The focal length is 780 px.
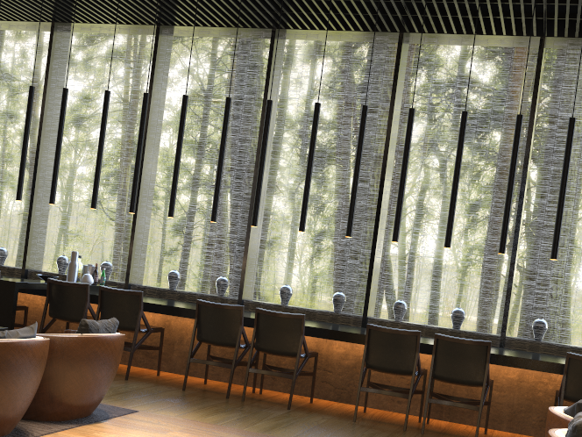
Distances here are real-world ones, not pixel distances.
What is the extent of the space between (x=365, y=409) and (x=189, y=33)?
5161mm

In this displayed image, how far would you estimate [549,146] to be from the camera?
26.7 feet

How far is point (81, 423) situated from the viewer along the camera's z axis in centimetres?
505

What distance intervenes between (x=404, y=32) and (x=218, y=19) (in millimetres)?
2128

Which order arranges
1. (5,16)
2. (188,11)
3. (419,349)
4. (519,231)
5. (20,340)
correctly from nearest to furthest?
1. (20,340)
2. (419,349)
3. (519,231)
4. (188,11)
5. (5,16)

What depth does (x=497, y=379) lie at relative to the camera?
269 inches

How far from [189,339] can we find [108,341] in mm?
2761

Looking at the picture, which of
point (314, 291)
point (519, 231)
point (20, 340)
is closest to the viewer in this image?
point (20, 340)

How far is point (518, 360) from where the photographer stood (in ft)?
21.2

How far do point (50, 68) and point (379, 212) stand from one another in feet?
15.4

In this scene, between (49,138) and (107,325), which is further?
(49,138)

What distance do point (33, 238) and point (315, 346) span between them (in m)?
4.54

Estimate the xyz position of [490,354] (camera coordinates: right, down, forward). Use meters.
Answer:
(1.71, 1.17, 6.55)

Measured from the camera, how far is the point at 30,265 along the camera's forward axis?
10.0m

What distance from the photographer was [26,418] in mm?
4983

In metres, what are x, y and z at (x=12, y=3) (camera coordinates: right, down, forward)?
(-3.33, -2.56, 9.70)

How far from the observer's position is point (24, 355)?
4291mm

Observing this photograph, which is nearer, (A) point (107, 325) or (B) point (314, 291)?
(A) point (107, 325)

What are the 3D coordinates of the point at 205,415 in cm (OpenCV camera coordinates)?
(-65, 150, 584)

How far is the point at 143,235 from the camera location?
954cm

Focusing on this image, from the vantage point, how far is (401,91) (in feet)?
28.6

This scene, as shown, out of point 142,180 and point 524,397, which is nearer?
point 524,397

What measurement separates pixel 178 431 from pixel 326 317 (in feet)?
12.2
